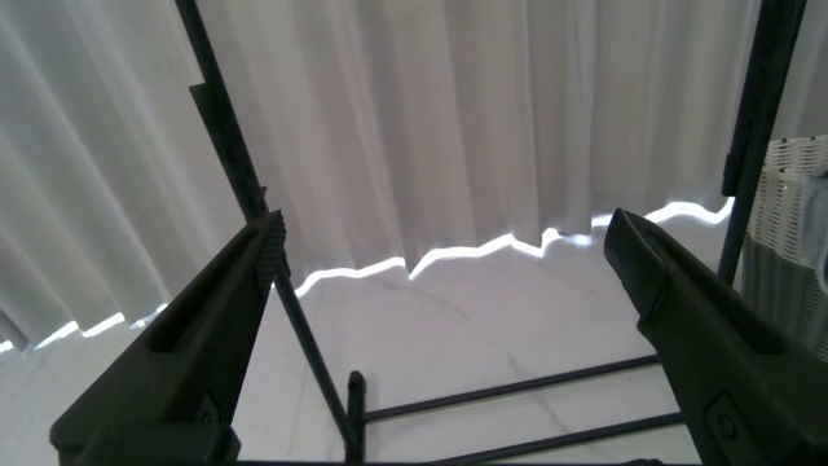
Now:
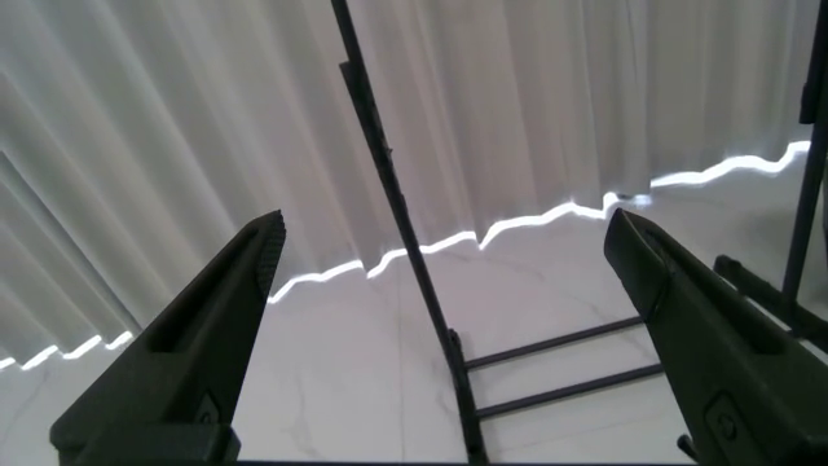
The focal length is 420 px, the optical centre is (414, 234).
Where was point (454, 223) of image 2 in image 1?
[387, 247]
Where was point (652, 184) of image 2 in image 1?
[593, 224]
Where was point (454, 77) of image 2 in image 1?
[390, 94]
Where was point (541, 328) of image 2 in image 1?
[453, 378]
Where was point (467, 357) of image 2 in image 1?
[369, 407]
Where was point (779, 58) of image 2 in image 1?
[724, 109]
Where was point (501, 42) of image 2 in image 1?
[442, 62]
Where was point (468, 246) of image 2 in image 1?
[398, 274]
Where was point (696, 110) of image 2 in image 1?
[642, 152]
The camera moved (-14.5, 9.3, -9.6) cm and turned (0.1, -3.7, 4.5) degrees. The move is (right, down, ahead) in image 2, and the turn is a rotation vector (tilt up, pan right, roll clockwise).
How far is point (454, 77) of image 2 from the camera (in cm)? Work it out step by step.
Same point in image 1: (390, 94)
Lens distortion: small
Without the rotation = (390, 94) rotated by (-0.1, 3.7, -4.5) degrees = (406, 96)
Parallax in x = 406 - 454 = -48 px
Pixels from centre = 406 - 414 = -8 px
Depth = (focal length * move right - pixels from centre * move ahead) / parallax = (420 * (-14.5) - (-8) * (-9.6)) / (-48) = (-6090 - 76.8) / (-48) = -6166.8 / (-48) = 128.5 cm
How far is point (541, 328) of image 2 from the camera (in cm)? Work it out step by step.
Same point in image 1: (453, 378)
Lens distortion: small
Without the rotation = (453, 378) rotated by (-0.1, 3.7, -4.5) degrees = (492, 376)
Parallax in x = 492 - 541 = -49 px
Pixels from centre = 492 - 414 = 78 px
Depth = (focal length * move right - pixels from centre * move ahead) / parallax = (420 * (-14.5) - 78 * (-9.6)) / (-49) = (-6090 - (-748.8)) / (-49) = -5341.2 / (-49) = 109.0 cm
